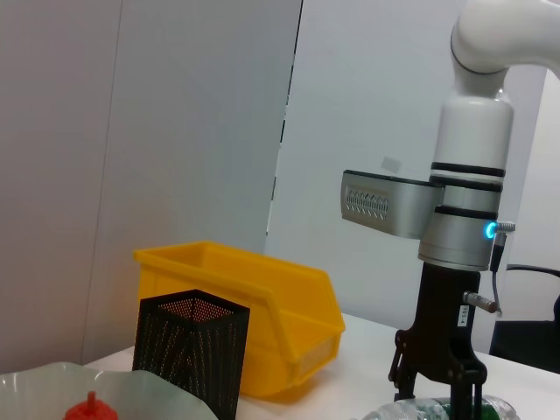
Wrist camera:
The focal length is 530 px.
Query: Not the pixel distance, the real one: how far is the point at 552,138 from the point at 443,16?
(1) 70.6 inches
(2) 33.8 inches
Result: (1) 70.6 inches
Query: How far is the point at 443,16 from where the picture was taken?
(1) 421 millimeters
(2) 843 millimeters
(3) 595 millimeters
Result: (2) 843 millimeters
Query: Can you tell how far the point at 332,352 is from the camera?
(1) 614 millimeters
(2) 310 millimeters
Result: (1) 614 millimeters
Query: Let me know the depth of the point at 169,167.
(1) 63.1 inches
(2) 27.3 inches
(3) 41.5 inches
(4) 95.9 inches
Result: (2) 27.3 inches
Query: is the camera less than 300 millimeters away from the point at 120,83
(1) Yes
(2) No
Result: (2) No
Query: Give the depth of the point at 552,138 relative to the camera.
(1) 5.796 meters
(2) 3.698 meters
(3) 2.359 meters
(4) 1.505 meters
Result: (3) 2.359 meters
